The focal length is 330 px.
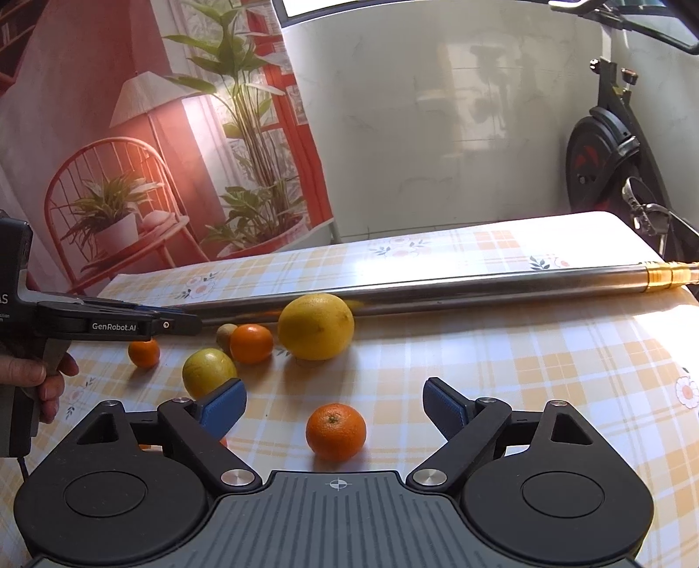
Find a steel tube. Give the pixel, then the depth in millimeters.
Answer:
(437, 289), 267 millimeters

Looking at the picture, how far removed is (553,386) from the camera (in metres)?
0.188

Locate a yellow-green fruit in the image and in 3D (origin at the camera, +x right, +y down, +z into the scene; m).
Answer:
(209, 372), at (-0.097, 0.052, 0.237)

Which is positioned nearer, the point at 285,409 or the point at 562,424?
the point at 562,424

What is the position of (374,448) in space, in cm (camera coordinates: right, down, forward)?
(2.6, 9.3, 19.8)

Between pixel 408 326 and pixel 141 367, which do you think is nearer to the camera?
pixel 408 326

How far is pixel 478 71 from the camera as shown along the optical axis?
35.84 inches

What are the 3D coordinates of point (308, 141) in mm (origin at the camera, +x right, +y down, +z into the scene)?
(-90, -563, 1020)

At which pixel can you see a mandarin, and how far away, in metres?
(335, 431), 0.184 metres

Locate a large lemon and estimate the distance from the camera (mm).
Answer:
(316, 327), 240 mm

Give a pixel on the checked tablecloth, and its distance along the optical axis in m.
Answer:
(524, 372), 0.205 m

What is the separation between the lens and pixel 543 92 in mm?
884

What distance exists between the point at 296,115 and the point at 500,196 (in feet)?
2.949

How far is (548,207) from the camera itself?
1.186 m

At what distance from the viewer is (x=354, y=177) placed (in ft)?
4.179

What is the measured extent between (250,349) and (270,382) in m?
0.034

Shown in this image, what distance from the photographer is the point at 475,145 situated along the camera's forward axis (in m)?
1.114

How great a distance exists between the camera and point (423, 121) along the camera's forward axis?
109.3cm

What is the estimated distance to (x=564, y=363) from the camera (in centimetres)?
19.8

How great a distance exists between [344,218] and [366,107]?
499mm

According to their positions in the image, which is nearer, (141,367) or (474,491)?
(474,491)

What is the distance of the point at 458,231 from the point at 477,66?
1.029 metres
